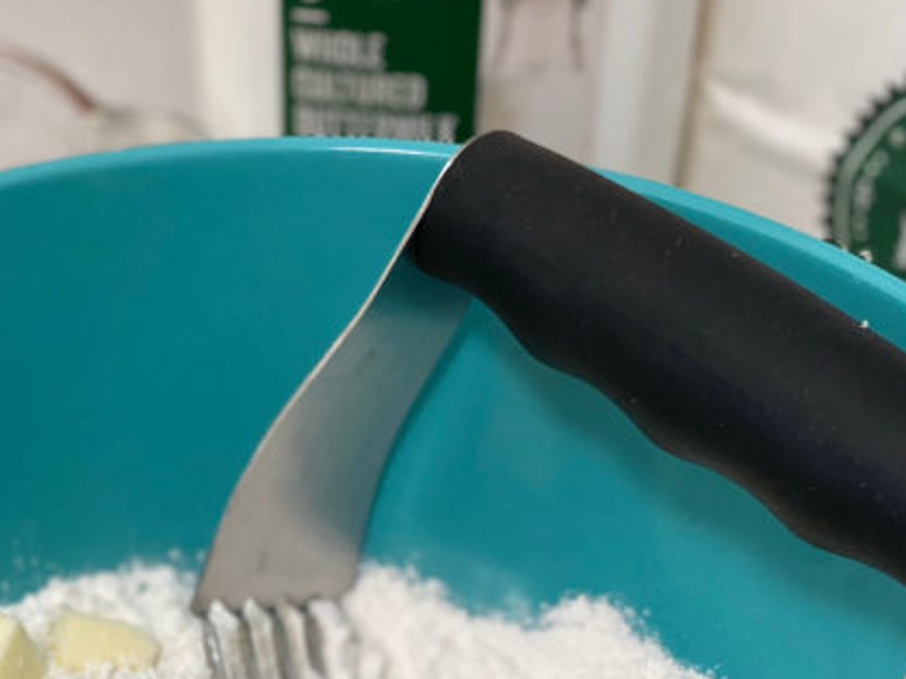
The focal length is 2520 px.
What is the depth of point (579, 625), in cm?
39.8
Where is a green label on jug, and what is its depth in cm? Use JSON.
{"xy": [382, 42], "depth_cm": 43.3}
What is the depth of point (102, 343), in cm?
40.2
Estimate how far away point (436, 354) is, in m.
0.391
